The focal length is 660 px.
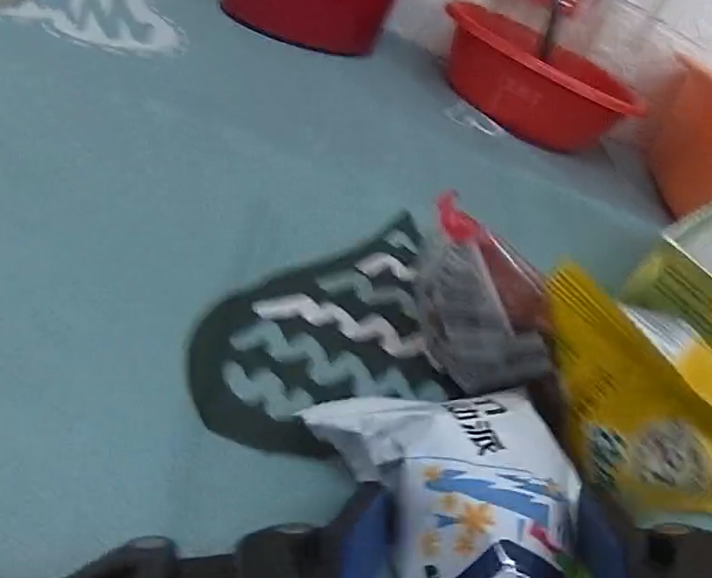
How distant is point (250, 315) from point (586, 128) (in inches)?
13.61

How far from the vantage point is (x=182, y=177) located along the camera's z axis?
0.868 ft

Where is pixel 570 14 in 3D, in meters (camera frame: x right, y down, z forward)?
(0.175, -0.244, 0.513)

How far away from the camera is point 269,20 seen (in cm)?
45.1

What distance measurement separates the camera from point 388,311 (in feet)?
0.798

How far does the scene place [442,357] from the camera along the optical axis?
21.6 centimetres

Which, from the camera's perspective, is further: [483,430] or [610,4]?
[610,4]

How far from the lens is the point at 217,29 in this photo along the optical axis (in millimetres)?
432

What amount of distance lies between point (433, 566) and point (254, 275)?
0.129 meters

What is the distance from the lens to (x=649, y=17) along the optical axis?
544 mm

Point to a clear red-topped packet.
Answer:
[476,309]

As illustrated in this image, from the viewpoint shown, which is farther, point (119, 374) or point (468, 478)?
point (119, 374)

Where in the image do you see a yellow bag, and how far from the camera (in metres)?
(652, 413), 0.152 metres

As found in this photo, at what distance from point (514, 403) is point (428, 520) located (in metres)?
0.042

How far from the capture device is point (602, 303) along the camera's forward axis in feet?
0.522

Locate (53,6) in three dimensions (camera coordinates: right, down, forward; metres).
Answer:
(-0.206, -0.186, 0.371)

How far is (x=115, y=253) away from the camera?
0.699ft

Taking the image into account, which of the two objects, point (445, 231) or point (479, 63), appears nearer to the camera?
point (445, 231)

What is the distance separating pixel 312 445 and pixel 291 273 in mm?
78
